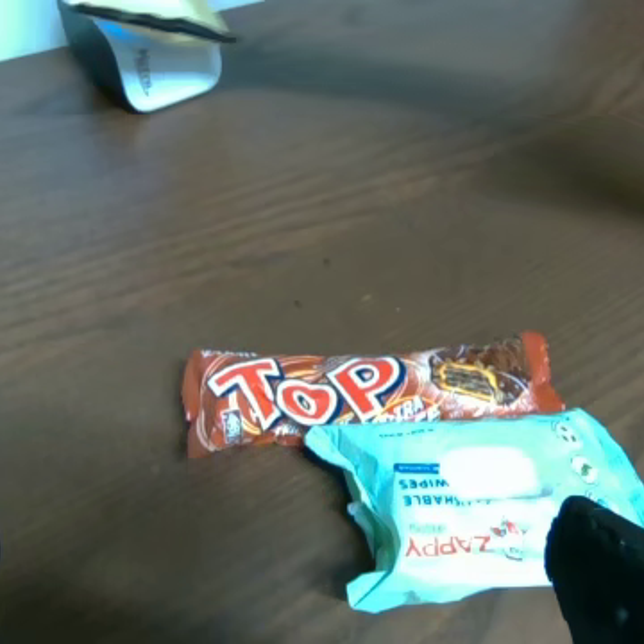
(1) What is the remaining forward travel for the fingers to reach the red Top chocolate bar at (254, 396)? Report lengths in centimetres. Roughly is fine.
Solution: It's 15 centimetres.
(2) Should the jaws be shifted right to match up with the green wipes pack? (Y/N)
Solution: Y
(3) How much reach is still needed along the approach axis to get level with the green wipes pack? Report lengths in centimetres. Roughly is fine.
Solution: Something like 9 centimetres.
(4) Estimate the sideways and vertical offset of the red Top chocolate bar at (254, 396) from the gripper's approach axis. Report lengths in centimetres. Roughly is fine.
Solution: Move 1 centimetre left and 7 centimetres down.
